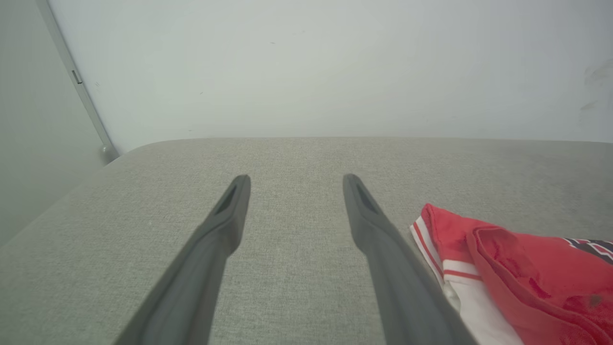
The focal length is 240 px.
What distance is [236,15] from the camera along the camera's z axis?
54.8 cm

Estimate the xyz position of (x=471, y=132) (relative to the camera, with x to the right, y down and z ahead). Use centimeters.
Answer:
(47.6, -9.2, 66.7)

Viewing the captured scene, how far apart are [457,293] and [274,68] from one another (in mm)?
591

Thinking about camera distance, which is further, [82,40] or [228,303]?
[82,40]

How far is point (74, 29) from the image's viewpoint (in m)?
0.581

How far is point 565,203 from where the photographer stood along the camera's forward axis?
0.276 metres

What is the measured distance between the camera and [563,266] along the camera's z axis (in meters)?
0.163

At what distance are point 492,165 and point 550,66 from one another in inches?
18.25

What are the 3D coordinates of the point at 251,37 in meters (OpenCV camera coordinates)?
(-0.136, -0.314, 0.571)

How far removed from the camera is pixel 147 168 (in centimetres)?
38.7

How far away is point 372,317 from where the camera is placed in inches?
7.17

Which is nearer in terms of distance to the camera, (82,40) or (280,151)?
(280,151)

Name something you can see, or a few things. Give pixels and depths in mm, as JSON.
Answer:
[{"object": "garment", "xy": [527, 268], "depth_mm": 162}]

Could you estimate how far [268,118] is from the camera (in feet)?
2.237

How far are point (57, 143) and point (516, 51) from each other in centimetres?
120.7

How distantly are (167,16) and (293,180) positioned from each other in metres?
0.551

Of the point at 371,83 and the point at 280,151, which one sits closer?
the point at 280,151

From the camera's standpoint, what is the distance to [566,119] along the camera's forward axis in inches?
24.71
